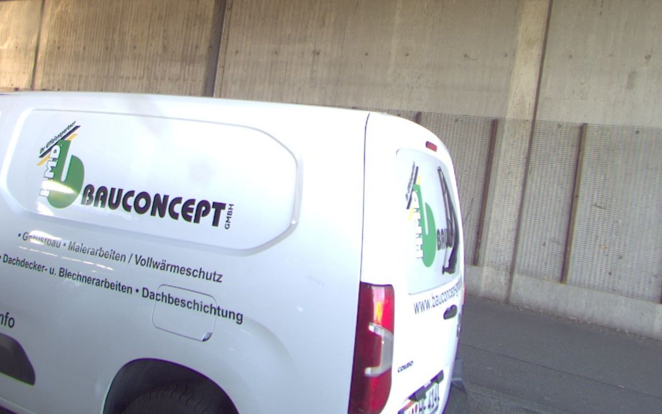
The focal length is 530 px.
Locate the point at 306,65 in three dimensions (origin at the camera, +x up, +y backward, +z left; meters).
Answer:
(2.31, -8.81, 0.43)

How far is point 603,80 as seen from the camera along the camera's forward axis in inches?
281

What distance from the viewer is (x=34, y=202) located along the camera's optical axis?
7.73 feet

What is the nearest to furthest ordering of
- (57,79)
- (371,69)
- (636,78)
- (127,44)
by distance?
(636,78)
(371,69)
(127,44)
(57,79)

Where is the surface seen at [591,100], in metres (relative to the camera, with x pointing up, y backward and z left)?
(1.33, -7.19, -3.30)

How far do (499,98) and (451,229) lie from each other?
568cm

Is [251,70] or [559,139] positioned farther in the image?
[251,70]

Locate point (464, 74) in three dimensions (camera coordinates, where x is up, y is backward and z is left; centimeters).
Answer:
(184, -782, -190)

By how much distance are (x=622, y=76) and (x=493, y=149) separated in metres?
1.71

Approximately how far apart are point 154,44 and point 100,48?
163cm

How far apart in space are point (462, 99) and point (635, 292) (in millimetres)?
3164

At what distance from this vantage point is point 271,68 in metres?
9.09

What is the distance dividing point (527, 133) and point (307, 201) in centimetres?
633

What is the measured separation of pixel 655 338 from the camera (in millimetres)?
6935

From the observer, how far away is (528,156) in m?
7.49

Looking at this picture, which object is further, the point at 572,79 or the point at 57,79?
the point at 57,79

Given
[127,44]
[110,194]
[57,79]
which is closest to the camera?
[110,194]

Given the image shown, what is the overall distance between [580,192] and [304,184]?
6242 millimetres

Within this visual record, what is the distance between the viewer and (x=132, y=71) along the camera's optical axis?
410 inches

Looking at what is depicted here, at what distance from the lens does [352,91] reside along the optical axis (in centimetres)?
849

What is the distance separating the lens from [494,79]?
25.1 ft

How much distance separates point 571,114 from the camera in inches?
286

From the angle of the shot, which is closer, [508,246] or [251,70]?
[508,246]
